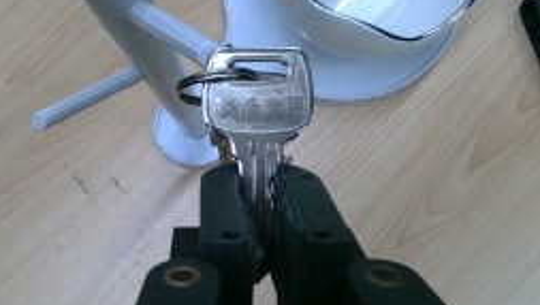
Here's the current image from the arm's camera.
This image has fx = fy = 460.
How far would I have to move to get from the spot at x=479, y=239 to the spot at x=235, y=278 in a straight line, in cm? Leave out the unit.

29.5

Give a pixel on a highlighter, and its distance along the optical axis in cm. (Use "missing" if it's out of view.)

missing

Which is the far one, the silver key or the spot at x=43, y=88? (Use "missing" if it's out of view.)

spot at x=43, y=88

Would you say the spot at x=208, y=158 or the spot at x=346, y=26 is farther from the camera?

spot at x=208, y=158

